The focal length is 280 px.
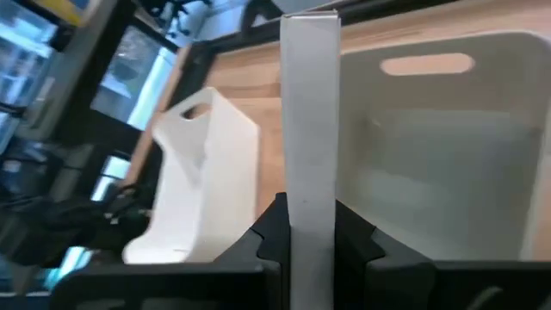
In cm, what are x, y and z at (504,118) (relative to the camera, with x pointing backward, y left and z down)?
(-19.6, -15.9, -2.7)

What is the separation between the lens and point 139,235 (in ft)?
1.53

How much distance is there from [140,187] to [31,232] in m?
0.16

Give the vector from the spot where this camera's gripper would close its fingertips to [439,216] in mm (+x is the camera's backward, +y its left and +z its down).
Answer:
(-93, -106, 25)

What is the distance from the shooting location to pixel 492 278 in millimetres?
35

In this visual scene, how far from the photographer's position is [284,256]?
6.3 centimetres

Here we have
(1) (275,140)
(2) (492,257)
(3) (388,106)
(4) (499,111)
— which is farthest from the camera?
(1) (275,140)

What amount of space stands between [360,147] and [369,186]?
3.8 centimetres

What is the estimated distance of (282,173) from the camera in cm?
31.9

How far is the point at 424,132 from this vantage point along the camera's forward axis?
22.9 centimetres

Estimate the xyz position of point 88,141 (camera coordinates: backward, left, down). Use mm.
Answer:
(-674, 466, -36)

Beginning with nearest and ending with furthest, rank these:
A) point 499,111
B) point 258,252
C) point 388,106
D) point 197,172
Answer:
point 258,252, point 499,111, point 388,106, point 197,172

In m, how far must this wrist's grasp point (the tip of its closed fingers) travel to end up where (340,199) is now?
0.15

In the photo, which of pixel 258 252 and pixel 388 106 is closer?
pixel 258 252

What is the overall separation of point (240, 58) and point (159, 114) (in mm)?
238

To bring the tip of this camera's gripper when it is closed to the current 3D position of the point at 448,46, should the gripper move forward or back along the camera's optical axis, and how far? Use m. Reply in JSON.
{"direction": "forward", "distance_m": 0.056}

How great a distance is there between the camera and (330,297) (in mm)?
81

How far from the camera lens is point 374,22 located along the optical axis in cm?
30.8

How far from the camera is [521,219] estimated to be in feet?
0.57

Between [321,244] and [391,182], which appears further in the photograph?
[391,182]

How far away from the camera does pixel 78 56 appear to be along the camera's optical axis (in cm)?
71.4

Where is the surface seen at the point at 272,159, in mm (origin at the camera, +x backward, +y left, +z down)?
(-338, 9, 4)

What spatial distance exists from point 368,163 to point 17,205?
18.44 inches

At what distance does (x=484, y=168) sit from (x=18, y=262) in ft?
1.78

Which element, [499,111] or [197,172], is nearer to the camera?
[499,111]

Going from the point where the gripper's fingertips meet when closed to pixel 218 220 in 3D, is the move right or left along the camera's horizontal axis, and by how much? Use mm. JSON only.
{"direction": "left", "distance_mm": 70}
